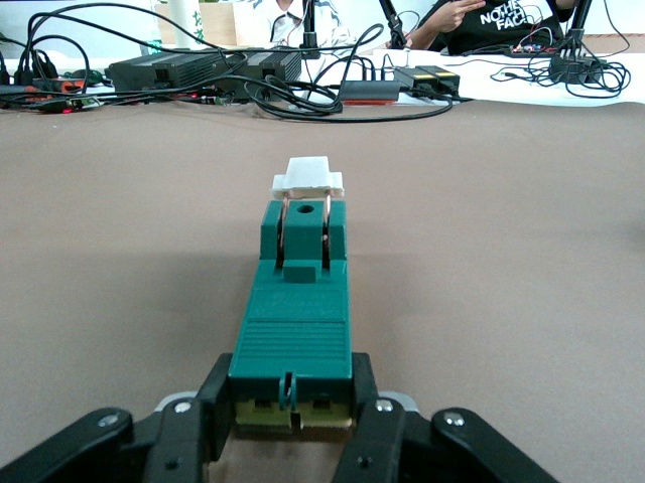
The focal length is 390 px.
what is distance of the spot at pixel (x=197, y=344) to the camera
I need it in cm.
about 19 cm
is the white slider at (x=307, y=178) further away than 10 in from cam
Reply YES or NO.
NO
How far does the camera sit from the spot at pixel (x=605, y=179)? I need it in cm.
about 34 cm
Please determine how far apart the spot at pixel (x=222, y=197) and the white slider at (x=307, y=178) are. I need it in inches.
about 5 in
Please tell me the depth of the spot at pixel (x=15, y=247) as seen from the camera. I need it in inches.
about 10 in
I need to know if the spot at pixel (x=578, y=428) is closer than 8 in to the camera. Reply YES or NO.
YES
